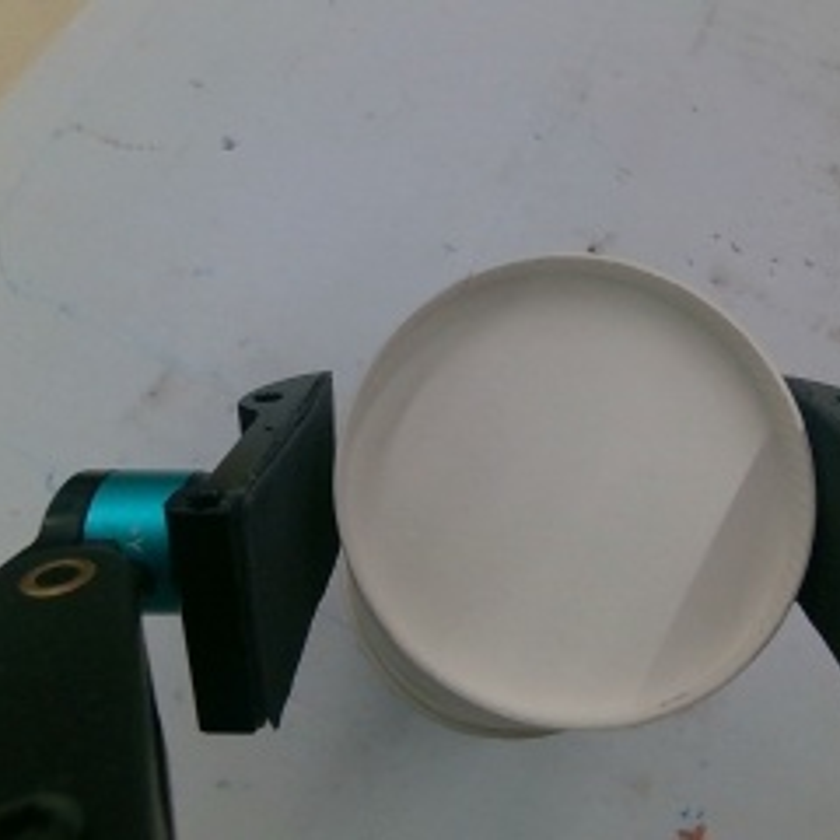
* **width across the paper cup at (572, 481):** 5.2 cm.
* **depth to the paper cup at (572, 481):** 8.3 cm.
